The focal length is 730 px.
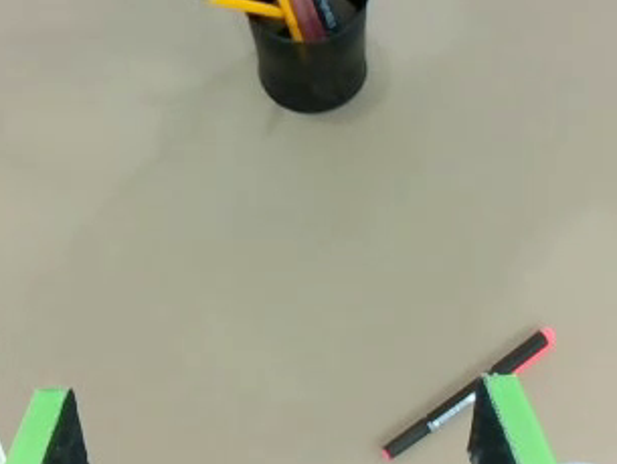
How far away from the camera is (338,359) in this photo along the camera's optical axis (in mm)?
475

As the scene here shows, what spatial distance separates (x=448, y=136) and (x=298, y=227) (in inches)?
4.97

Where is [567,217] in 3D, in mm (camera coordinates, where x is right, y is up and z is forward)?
(182, 8, 495)

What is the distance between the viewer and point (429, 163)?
20.21 inches

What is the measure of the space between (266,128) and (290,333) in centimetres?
15.0

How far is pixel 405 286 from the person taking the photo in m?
0.487

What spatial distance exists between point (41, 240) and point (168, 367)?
0.135m

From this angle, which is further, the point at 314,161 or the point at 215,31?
the point at 215,31

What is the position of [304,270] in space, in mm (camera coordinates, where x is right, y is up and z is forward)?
(-3, -26, 494)

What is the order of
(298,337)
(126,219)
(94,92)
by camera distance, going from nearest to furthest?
(298,337) → (126,219) → (94,92)

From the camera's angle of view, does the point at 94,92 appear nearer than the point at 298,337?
No

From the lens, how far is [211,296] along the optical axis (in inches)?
19.34

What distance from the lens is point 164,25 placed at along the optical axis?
56.1 centimetres

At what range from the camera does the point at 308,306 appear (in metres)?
0.486

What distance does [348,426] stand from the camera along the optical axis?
460 mm

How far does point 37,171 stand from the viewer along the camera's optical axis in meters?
0.528

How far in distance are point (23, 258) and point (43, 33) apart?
0.636 ft

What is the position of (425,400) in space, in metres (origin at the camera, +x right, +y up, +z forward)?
(0.076, -0.109, 0.463)

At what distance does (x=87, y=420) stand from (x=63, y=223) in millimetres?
144

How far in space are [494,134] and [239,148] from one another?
0.185 meters

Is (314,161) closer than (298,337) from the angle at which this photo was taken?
No

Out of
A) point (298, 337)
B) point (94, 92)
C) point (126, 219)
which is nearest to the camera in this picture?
point (298, 337)

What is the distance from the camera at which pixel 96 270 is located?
1.646 ft
